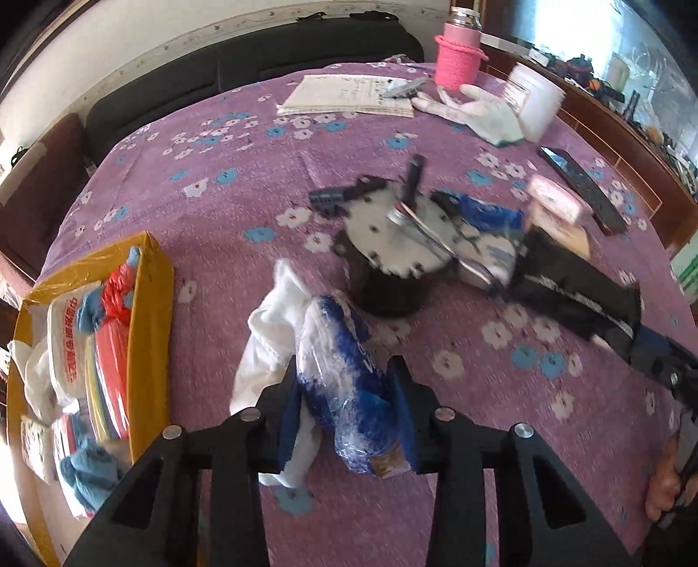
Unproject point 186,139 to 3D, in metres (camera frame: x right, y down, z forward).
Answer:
(-0.242, -0.231, 0.300)

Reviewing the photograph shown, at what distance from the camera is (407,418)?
3.14 inches

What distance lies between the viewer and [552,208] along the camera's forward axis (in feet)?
0.585

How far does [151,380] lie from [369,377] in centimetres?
11.0

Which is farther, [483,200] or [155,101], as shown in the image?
[155,101]

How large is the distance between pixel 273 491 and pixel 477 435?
10.6cm

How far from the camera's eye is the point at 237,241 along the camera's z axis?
0.184m

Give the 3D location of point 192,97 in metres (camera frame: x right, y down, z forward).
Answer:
(-0.738, -0.930, 0.858)

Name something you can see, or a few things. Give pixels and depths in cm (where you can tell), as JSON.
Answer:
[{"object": "white cloth", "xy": [273, 349], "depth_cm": 11.7}, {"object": "blue-and-white soft plastic packet", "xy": [345, 375], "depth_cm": 9.5}, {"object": "white glove", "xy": [476, 111], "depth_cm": 26.3}, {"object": "pink bottle", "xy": [458, 57]}, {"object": "yellow box", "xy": [151, 314], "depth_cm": 12.4}]

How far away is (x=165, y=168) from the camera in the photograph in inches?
10.27

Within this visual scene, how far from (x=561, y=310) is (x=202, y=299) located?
247mm

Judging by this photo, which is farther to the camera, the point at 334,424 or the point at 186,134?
the point at 186,134

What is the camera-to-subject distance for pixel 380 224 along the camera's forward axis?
125 millimetres

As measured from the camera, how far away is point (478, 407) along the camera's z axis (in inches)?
4.94

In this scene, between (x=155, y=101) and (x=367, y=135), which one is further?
(x=155, y=101)

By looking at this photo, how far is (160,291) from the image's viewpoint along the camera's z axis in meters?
0.140

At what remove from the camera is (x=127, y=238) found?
141mm

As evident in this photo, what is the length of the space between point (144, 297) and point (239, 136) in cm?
25.5
